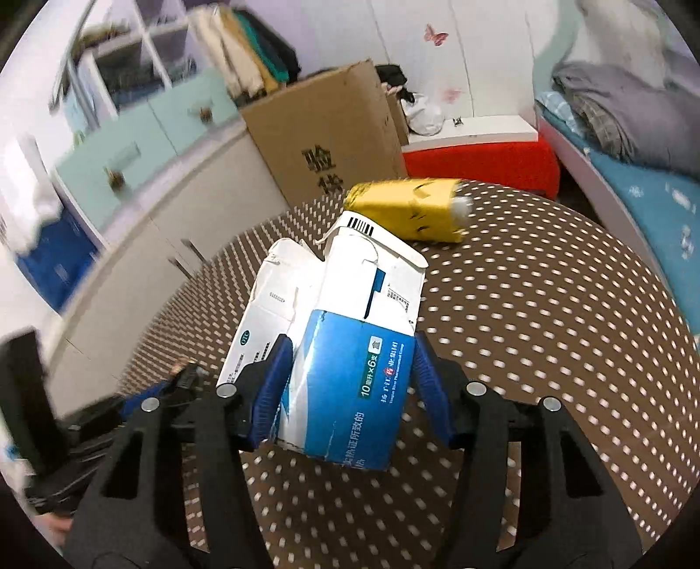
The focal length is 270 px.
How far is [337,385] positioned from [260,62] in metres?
1.228

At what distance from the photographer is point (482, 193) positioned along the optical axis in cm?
23.4

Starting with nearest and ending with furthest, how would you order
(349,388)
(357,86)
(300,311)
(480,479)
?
(480,479), (349,388), (300,311), (357,86)

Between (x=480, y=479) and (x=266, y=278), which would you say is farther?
(x=266, y=278)

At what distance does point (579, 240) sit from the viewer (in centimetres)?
15.9

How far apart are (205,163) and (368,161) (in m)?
0.546

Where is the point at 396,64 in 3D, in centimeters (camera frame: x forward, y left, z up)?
(109.9, -23.4, 108.0)

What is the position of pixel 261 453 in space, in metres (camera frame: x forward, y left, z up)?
(0.138, 0.058, -0.118)

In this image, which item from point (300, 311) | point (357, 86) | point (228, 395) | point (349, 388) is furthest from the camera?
point (357, 86)

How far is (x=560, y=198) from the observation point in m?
1.088

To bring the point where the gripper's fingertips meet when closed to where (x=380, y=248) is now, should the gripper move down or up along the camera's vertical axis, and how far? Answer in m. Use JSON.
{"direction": "up", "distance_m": 0.047}

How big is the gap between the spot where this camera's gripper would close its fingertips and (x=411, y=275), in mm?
46

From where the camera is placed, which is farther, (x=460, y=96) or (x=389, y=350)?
(x=460, y=96)

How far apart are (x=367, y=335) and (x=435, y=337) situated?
0.073 m

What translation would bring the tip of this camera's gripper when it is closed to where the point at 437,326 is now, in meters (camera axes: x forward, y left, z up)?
(0.035, -0.054, 0.001)

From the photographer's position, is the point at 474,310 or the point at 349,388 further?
the point at 474,310

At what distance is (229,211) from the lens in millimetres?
820

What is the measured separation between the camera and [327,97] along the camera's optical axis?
71.6cm

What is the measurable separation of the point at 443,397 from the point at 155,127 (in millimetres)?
968

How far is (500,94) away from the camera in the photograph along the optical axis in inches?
41.53

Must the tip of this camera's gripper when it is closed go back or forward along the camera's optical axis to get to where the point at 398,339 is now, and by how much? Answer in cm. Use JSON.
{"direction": "back", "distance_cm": 2.1}

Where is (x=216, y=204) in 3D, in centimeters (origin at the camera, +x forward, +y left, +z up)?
(76.3, 42.9, 20.9)

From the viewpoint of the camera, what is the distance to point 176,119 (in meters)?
0.661

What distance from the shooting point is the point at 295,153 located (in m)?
0.899

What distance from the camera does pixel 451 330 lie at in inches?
6.24

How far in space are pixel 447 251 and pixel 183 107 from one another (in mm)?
976

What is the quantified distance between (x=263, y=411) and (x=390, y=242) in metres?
0.100
